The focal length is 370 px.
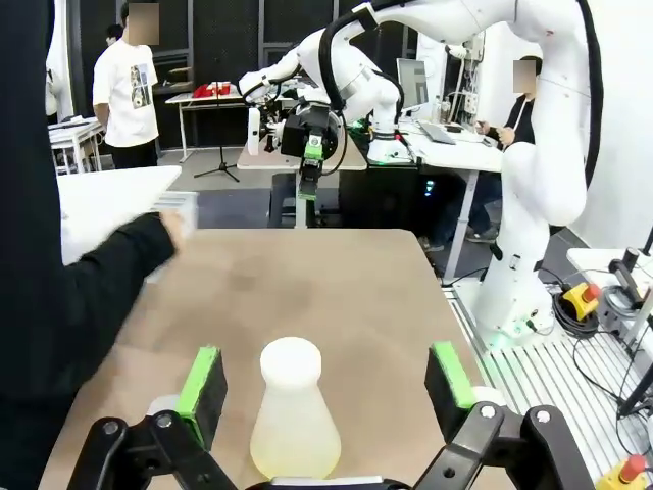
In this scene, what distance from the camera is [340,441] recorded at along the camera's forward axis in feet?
1.264

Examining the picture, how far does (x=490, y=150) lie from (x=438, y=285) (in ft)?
5.638

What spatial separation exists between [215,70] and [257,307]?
4058 millimetres

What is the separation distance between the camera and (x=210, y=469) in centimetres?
7.9

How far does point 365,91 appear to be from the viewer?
0.614 meters

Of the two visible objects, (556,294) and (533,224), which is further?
(556,294)

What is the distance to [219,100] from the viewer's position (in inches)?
144.67

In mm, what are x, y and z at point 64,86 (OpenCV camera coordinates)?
(-3316, -2110, 3525)

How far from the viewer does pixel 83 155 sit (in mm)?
2965

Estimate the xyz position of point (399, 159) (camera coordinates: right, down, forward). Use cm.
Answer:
(36.1, -44.7, 173.0)

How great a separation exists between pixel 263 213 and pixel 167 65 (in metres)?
2.480

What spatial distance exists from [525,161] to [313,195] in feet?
1.400

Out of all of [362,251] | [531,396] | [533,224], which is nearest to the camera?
[531,396]

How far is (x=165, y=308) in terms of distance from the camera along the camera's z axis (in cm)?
60.0

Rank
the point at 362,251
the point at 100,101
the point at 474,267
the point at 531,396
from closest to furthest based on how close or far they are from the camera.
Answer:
1. the point at 531,396
2. the point at 362,251
3. the point at 100,101
4. the point at 474,267

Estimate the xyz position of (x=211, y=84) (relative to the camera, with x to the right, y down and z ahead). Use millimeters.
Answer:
(-1290, -1910, 3777)

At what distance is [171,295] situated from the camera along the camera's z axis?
24.88 inches

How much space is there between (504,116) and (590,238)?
6.231ft

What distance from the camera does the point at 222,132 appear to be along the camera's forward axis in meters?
4.202

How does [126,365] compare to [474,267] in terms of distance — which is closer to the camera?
[126,365]

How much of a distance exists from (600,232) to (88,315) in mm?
3232

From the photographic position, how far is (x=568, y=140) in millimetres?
517

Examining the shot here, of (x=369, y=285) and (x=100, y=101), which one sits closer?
(x=369, y=285)
